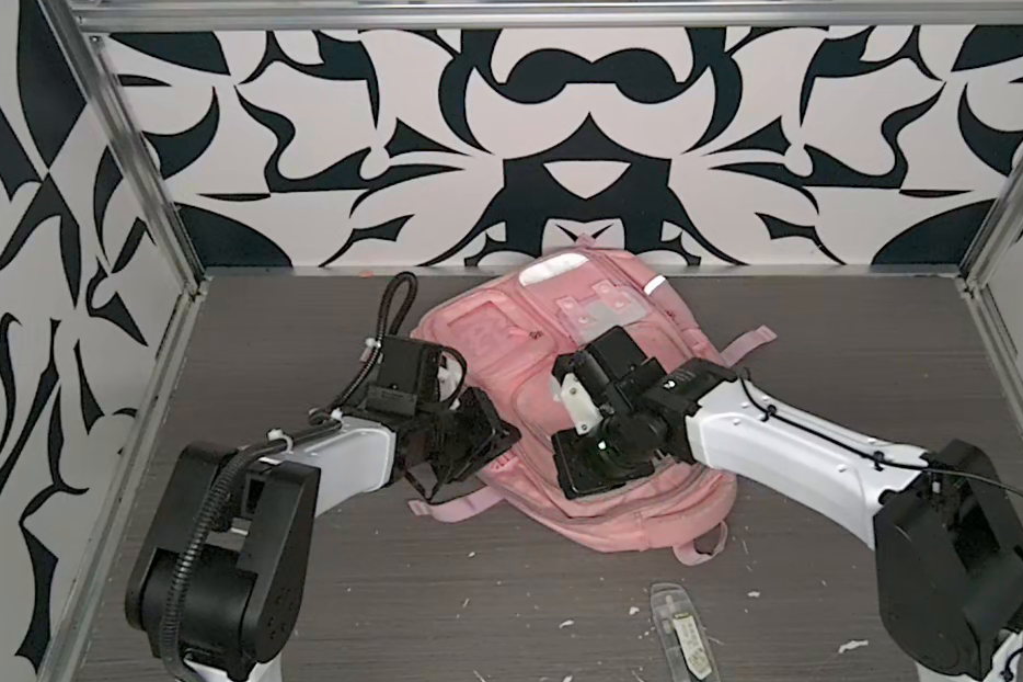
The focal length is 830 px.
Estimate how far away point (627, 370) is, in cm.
74.6
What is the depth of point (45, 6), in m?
0.93
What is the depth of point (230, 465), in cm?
56.6
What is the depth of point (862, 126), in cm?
110.7
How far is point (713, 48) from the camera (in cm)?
102.3
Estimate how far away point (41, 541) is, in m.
0.93
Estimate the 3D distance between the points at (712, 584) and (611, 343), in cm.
34.5
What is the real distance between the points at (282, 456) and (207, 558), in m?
0.08
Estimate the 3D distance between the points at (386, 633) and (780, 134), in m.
0.80
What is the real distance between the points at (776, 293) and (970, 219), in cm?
30.1
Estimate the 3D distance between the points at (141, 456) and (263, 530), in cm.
66.2
